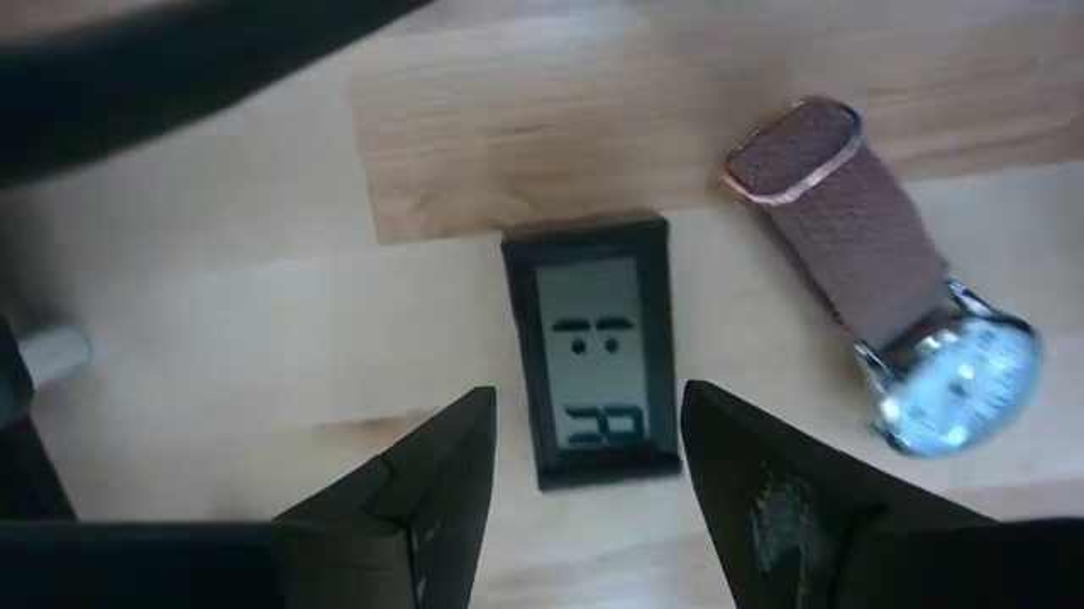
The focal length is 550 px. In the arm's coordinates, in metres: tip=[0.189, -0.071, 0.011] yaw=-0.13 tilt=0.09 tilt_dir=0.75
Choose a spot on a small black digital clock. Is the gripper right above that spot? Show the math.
Small black digital clock: pixel (591, 371)
Where the gripper would land: (587, 375)
Gap right in the image ≈ 0.001 m
Gap up in the image ≈ 0.001 m
Image right, in the arm's axes = (cos(yaw), sin(yaw)) = (cos(-0.13), sin(-0.13)) = (0.992, -0.130)
Image up, in the arm's axes = (-sin(yaw), cos(yaw)) = (0.130, 0.992)
Move = gap right × image right + gap up × image up = 0.001 × (0.992, -0.130) + 0.001 × (0.130, 0.992) = (0.001, 0.001) m
New position = tip + move = (0.189, -0.071) + (0.001, 0.001) = (0.190, -0.070) m
Length of the move = √(0.001² + 0.001²) = 0.001 m
Lined up (within 0.02 m)? 0.001 < 0.02, so yes
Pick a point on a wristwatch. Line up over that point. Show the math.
Wristwatch: pixel (903, 303)
Where the gripper would land: (587, 375)
Gap right in the image ≈ 0.067 m
Gap up in the image ≈ 0.018 m
Image right, in the arm's axes = (cos(yaw), sin(yaw)) = (cos(-0.13), sin(-0.13)) = (0.992, -0.130)
Image up, in the arm's axes = (-sin(yaw), cos(yaw)) = (0.130, 0.992)
Move = gap right × image right + gap up × image up = 0.067 × (0.992, -0.130) + 0.018 × (0.130, 0.992) = (0.069, 0.009) m
New position = tip + move = (0.189, -0.071) + (0.069, 0.009) = (0.258, -0.062) m
Length of the move = √(0.069² + 0.009²) = 0.070 m
Lined up already (within 0.02 m)? 0.070 ≥ 0.02, so no
